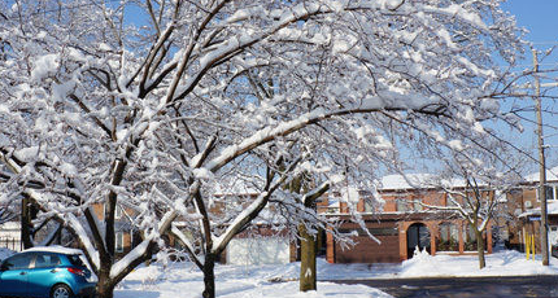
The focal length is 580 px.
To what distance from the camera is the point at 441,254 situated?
43.5 m

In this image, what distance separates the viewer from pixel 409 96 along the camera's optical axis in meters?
4.89

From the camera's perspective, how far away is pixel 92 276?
661 inches

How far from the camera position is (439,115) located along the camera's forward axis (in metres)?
5.13

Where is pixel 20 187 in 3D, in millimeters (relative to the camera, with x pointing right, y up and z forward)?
(-1827, -269, 4005)

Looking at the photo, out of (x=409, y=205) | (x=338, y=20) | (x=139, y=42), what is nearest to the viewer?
(x=338, y=20)

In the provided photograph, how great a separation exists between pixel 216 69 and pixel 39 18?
2.27m

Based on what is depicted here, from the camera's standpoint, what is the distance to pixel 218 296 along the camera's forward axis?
2055 centimetres

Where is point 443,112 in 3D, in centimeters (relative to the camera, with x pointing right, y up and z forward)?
(137, 31, 495)

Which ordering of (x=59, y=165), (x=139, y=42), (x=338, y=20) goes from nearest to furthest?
(x=59, y=165), (x=338, y=20), (x=139, y=42)

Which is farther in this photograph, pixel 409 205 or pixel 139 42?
pixel 409 205

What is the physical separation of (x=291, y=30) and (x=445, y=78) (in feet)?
4.65

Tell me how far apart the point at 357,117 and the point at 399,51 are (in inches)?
34.7

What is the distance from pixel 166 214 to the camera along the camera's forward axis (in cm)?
510

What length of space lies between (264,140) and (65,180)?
1755mm

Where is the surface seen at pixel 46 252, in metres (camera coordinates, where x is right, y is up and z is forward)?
(-6.71, -2.97, 16.28)

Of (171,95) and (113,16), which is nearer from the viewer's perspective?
(171,95)

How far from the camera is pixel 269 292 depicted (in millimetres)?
20900

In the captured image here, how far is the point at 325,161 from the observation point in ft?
24.8

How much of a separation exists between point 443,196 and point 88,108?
41111mm

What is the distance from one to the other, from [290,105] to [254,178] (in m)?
2.00

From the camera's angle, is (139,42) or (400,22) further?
(139,42)

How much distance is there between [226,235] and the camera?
6952 mm
